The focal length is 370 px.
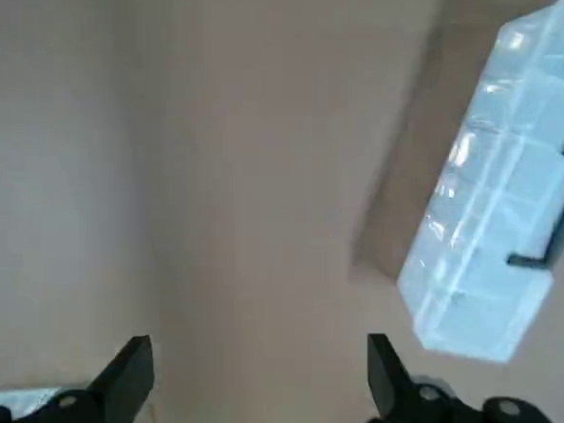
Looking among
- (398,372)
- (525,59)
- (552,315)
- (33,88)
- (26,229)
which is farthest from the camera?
(552,315)

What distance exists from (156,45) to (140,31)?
21mm

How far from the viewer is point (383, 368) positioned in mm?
113

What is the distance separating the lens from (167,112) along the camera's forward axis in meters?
0.43

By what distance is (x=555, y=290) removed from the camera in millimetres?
509

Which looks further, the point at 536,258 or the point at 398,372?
the point at 536,258

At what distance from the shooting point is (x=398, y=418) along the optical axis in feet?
0.28

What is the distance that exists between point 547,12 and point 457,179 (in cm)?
17.1

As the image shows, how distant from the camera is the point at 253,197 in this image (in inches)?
18.37

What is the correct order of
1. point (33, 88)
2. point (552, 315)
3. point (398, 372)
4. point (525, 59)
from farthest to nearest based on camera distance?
point (552, 315)
point (33, 88)
point (525, 59)
point (398, 372)

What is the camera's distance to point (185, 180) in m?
0.46

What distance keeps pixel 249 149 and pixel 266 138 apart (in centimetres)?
2.4

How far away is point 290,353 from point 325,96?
0.37 metres

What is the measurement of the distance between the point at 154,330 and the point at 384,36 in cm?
49.2

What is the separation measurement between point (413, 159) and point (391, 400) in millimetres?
387

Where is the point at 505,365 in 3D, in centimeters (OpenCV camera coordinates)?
(33.9, 23.4, 55.3)

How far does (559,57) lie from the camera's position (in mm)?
322

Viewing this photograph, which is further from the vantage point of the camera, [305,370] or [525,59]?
[305,370]

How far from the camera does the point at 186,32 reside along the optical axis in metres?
0.40

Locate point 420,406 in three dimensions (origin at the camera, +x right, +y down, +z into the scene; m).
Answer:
(0.034, 0.048, 0.091)

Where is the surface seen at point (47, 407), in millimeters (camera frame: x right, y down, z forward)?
(-61, 51, 95)

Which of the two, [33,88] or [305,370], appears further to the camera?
[305,370]

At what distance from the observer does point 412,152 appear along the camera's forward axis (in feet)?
1.46
